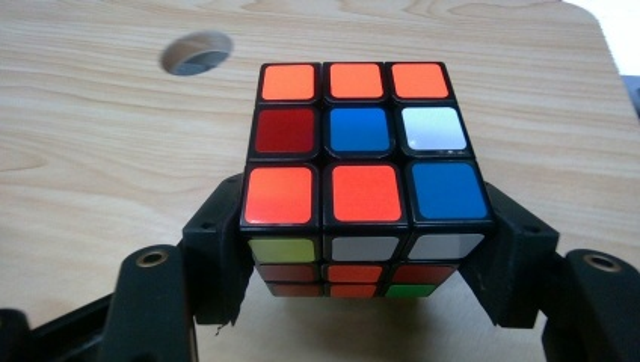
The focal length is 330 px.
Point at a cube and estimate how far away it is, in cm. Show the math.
Location: (363, 172)
Opposite edges: (245, 180), (482, 180)
Size in pixels = 482 - 245 = 237 px
Real size ≈ 5.2 cm
Distance = focal length × real size / size in pixels = 330 × 5.2 / 237 = 7.2 cm
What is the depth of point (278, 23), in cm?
23.2
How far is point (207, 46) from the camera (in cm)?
23.9
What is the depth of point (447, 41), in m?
0.203
